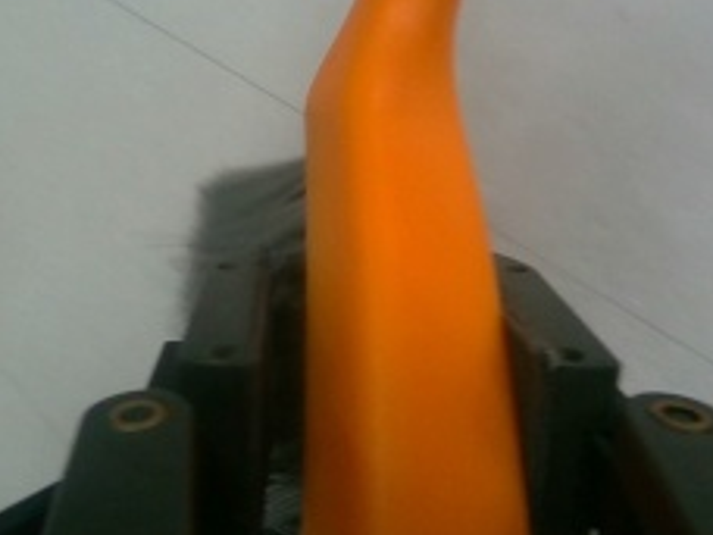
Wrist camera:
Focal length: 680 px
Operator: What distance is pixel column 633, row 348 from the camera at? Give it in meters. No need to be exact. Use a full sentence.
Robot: The range from the camera to pixel column 633, row 348 is 0.13 m.
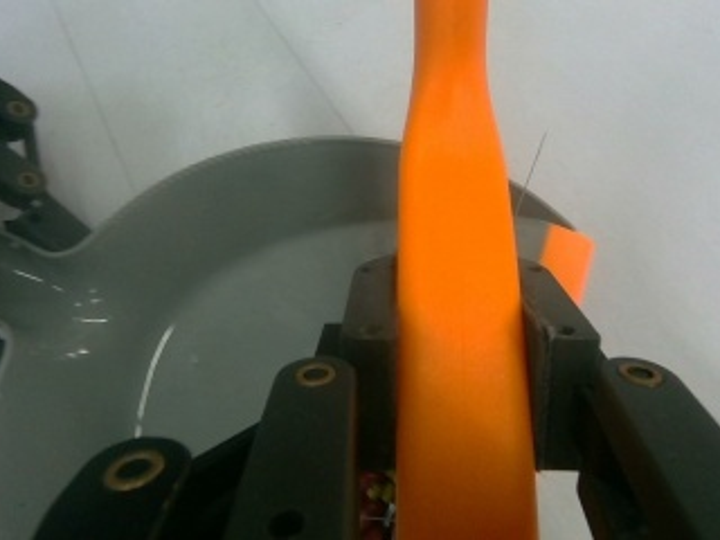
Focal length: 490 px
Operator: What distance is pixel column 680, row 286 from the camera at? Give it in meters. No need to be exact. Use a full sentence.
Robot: The range from the camera to pixel column 680, row 286 is 0.15 m.
